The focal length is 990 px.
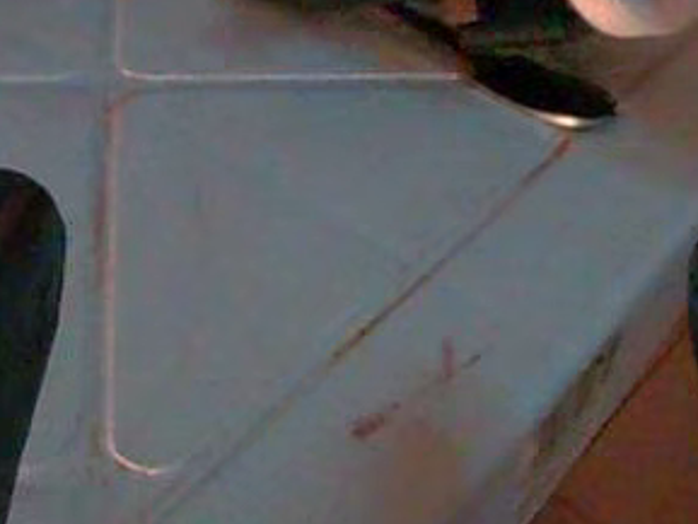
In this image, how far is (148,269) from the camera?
175mm

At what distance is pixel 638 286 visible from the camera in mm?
172

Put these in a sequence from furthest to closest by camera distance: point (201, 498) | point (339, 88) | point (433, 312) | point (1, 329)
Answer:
1. point (339, 88)
2. point (433, 312)
3. point (201, 498)
4. point (1, 329)

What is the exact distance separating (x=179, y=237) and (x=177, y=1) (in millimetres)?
84

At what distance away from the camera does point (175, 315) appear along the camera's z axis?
16.8 cm

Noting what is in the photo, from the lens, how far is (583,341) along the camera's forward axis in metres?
0.16

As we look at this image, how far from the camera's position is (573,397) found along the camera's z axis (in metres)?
0.16

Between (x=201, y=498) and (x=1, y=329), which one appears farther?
(x=201, y=498)

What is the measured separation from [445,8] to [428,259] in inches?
2.39

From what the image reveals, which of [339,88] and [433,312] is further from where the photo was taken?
[339,88]

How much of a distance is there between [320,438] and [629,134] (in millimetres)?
93

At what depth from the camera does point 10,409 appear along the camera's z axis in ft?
0.28

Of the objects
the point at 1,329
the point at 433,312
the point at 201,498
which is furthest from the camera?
the point at 433,312

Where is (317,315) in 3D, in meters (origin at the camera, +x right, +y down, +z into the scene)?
(-0.005, 0.009, 0.167)

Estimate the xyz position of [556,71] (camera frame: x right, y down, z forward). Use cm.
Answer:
(4.5, -4.2, 21.1)

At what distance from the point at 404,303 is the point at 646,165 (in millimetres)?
59

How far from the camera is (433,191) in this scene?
18.8 centimetres

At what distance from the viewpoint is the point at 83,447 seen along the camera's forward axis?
0.15m

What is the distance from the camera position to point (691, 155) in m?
0.19

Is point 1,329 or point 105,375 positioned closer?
point 1,329

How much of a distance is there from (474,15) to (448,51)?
0.02 m

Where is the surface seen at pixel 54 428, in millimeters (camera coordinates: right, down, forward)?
(-45, 26, 152)
